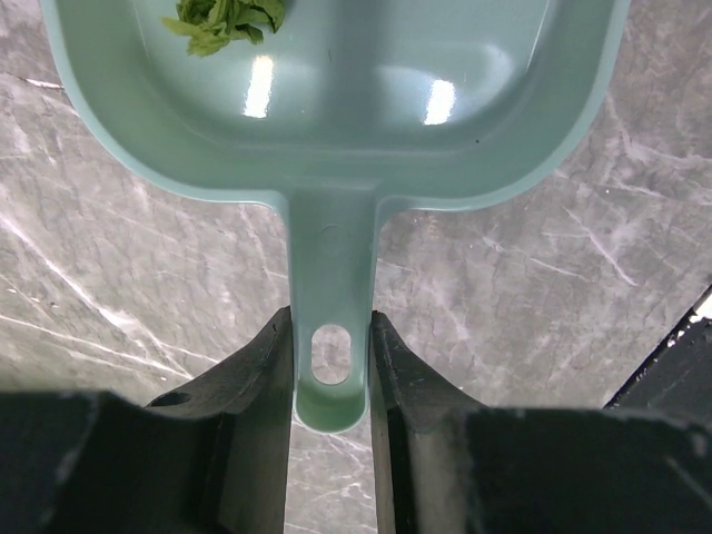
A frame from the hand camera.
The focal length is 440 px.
1. Which object lies further away from the lens, point 273,94 or point 338,496?
Point 338,496.
2. I wonder if point 399,368 is further away from the camera than point 542,106. True or false?
False.
3. please estimate depth for point 690,488
Around 3.1 cm.
4. What is the distance between point 399,368 and point 273,94, measured point to point?
Around 9.4 cm.
5. From this vantage point, how far off is point 318,285?
Around 13.2 cm.
6. From where this photo was taken, how far away is point 214,52?
Around 12.6 cm.
7. Distance between point 338,496 and point 214,52 please
Around 30.1 cm.
8. How much is the distance from point 542,106 to point 690,488?
Around 11.9 cm.
